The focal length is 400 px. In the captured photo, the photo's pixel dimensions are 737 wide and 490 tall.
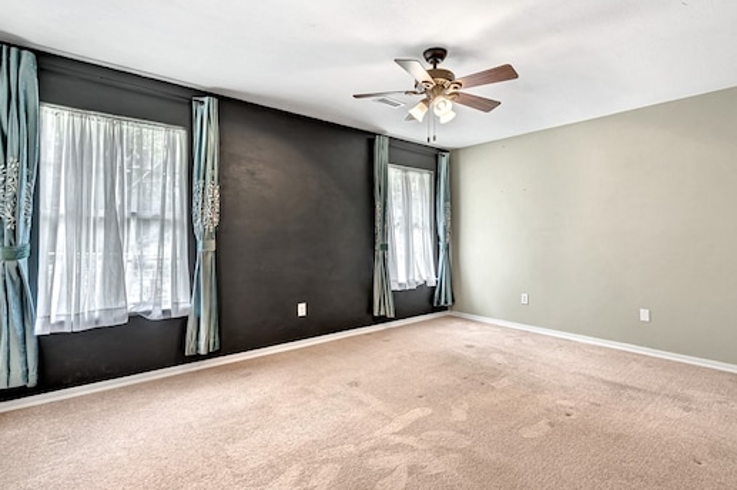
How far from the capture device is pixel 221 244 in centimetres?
380

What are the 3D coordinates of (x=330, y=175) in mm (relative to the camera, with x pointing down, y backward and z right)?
(-811, -4665, -441)

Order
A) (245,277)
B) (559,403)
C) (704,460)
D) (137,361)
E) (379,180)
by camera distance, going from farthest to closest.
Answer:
1. (379,180)
2. (245,277)
3. (137,361)
4. (559,403)
5. (704,460)

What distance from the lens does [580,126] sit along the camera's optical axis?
174 inches

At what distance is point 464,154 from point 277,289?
3.35 metres

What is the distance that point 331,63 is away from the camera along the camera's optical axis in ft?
10.1

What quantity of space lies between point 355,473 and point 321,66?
281cm

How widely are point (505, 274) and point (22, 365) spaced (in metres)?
4.86

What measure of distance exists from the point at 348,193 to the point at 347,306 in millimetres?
1382

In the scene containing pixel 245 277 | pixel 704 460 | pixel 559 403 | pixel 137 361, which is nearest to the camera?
pixel 704 460

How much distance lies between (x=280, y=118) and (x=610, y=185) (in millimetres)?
3636

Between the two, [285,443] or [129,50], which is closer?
[285,443]

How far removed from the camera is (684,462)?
200cm

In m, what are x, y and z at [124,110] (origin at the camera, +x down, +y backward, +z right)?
(-1.10, -3.31, -1.98)

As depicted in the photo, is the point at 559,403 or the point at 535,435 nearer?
the point at 535,435

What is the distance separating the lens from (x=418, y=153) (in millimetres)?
5608

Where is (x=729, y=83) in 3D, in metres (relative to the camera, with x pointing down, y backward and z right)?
(-1.39, -3.29, 3.11)

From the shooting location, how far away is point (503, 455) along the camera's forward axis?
82.9 inches

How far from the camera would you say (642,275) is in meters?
3.97

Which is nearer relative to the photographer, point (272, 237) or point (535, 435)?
point (535, 435)

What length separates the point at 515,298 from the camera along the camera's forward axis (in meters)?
5.11

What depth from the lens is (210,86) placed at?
358 cm

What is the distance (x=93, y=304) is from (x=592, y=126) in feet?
16.6
